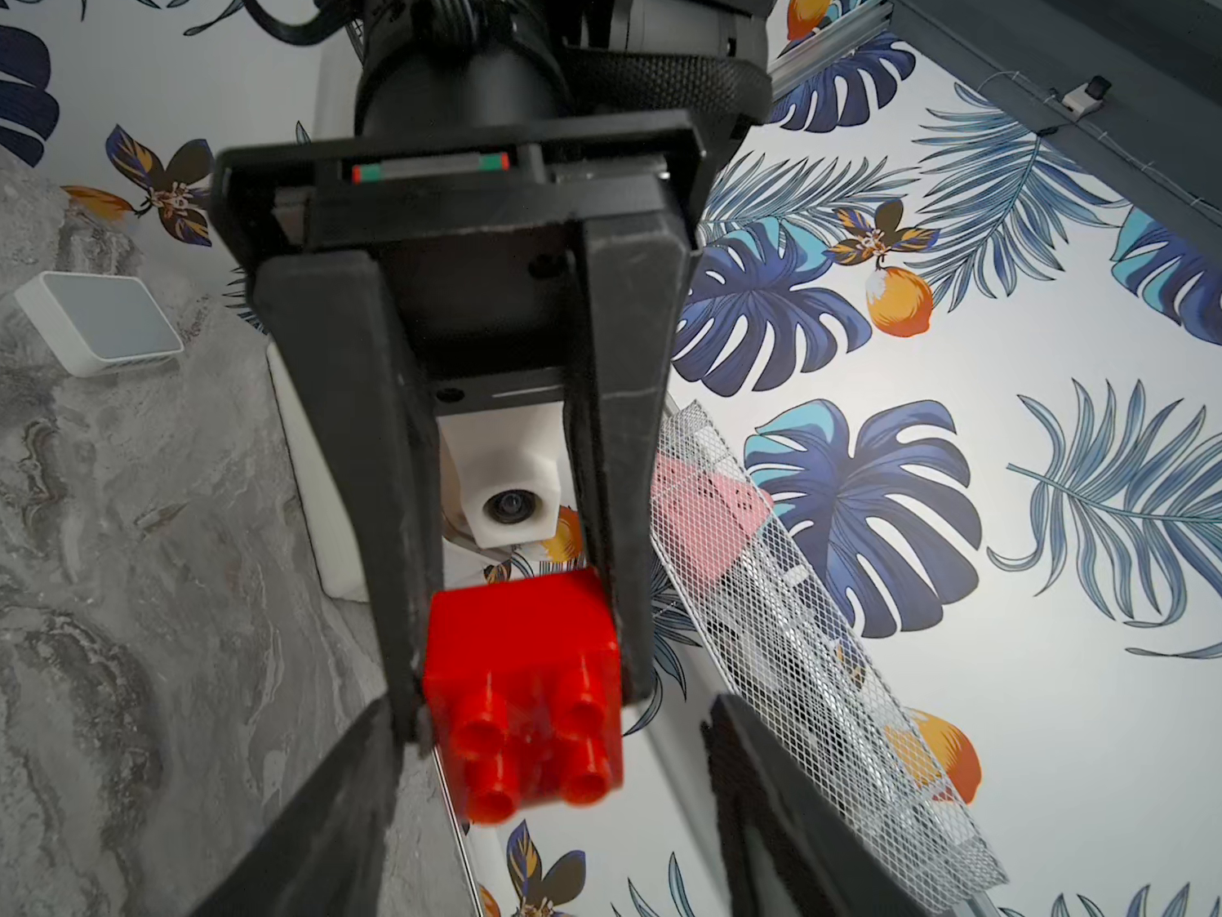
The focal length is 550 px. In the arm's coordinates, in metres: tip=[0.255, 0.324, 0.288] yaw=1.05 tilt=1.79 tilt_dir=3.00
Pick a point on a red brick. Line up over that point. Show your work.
Red brick: at (522, 683)
Spot straight below the gripper: (565, 729)
Gap right in the image ≈ -0.010 m
Gap up in the image ≈ -0.001 m
Image right, in the arm's axes = (cos(yaw), sin(yaw)) = (cos(1.05), sin(1.05)) = (0.498, 0.867)
Image up, in the arm's axes = (-sin(yaw), cos(yaw)) = (-0.867, 0.498)
Move = gap right × image right + gap up × image up = -0.010 × (0.498, 0.867) + (-0.001) × (-0.867, 0.498) = (-0.004, -0.009) m
New position = tip + move = (0.255, 0.324) + (-0.004, -0.009) = (0.251, 0.315) m
Distance to move = √((-0.004)² + (-0.009)²) = 0.010 m
Lined up before the move (within 0.02 m)? 0.010 < 0.02, so yes
